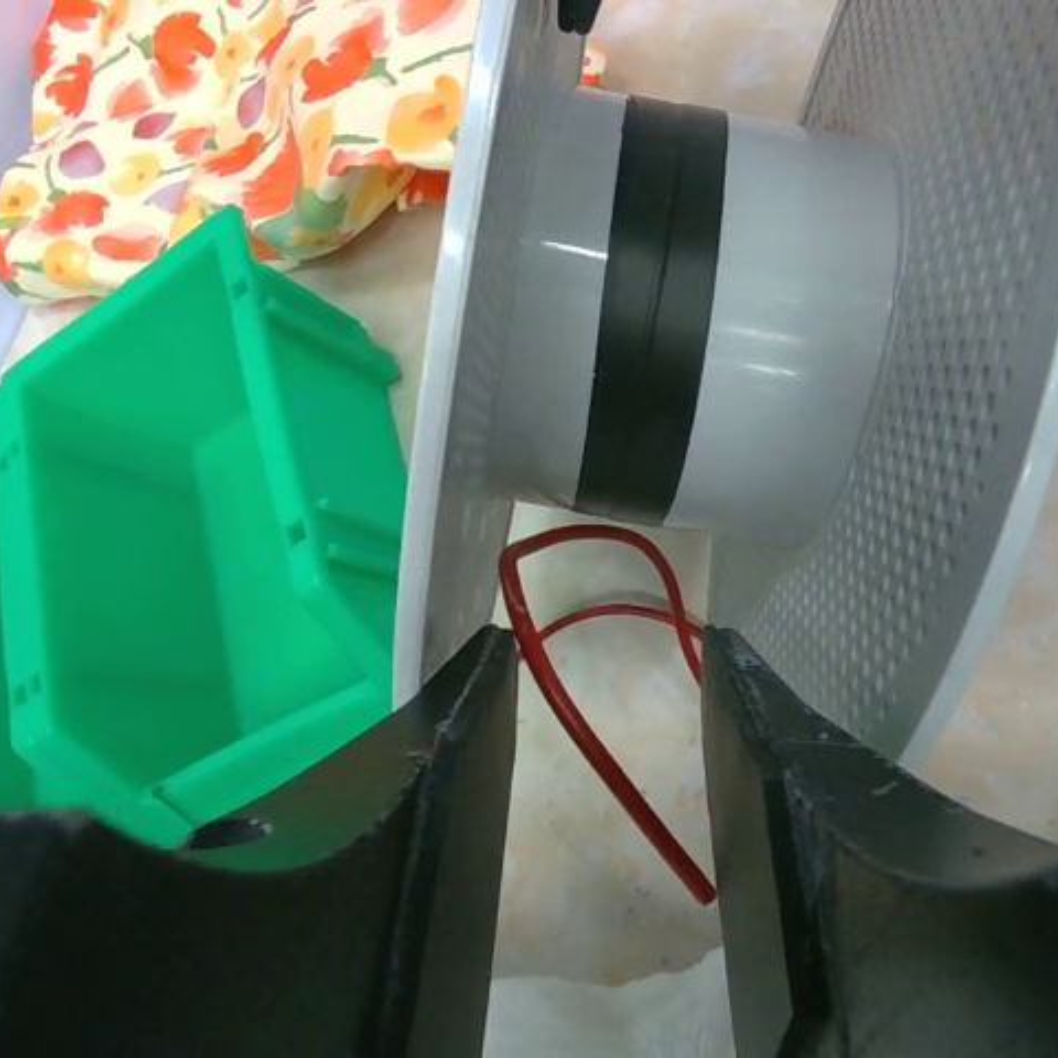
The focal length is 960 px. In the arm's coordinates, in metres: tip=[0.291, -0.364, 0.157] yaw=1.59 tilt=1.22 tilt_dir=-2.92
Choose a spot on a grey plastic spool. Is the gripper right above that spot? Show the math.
Grey plastic spool: at (907, 243)
Going straight down, the gripper lands at: (608, 652)
Error right in the picture ≈ 0.050 m
Error up in the picture ≈ 0.063 m
Picture right, in the arm's axes = (cos(yaw), sin(yaw)) = (cos(1.59), sin(1.59)) = (-0.019, 1.000)
Picture up, in the arm's axes = (-sin(yaw), cos(yaw)) = (-1.000, -0.019)
Move = error right · picture right + error up · picture up = 0.050 · (-0.019, 1.000) + 0.063 · (-1.000, -0.019) = (-0.064, 0.049) m
Target = tip + move = (0.291, -0.364) + (-0.064, 0.049) = (0.227, -0.315) m
Distance to move = √((-0.064)² + 0.049²) = 0.081 m
Lined up (within 0.02 m)? 0.081 ≥ 0.02, so no
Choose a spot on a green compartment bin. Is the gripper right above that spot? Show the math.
Green compartment bin: at (199, 463)
Going straight down, the gripper lands at: (608, 652)
Error right in the picture ≈ -0.260 m
Error up in the picture ≈ 0.119 m
Picture right, in the arm's axes = (cos(yaw), sin(yaw)) = (cos(1.59), sin(1.59)) = (-0.019, 1.000)
Picture up, in the arm's axes = (-sin(yaw), cos(yaw)) = (-1.000, -0.019)
Move = error right · picture right + error up · picture up = -0.260 · (-0.019, 1.000) + 0.119 · (-1.000, -0.019) = (-0.114, -0.262) m
Target = tip + move = (0.291, -0.364) + (-0.114, -0.262) = (0.177, -0.626) m
Distance to move = √((-0.114)² + (-0.262)²) = 0.286 m
Lined up (within 0.02 m)? 0.286 ≥ 0.02, so no
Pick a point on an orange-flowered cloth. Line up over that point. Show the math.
Orange-flowered cloth: at (272, 109)
Going straight down, the gripper lands at: (608, 652)
Error right in the picture ≈ -0.205 m
Error up in the picture ≈ 0.256 m
Picture right, in the arm's axes = (cos(yaw), sin(yaw)) = (cos(1.59), sin(1.59)) = (-0.019, 1.000)
Picture up, in the arm's axes = (-sin(yaw), cos(yaw)) = (-1.000, -0.019)
Move = error right · picture right + error up · picture up = -0.205 · (-0.019, 1.000) + 0.256 · (-1.000, -0.019) = (-0.252, -0.210) m
Target = tip + move = (0.291, -0.364) + (-0.252, -0.210) = (0.039, -0.574) m
Distance to move = √((-0.252)² + (-0.210)²) = 0.328 m
Lined up already (within 0.02 m)? 0.328 ≥ 0.02, so no
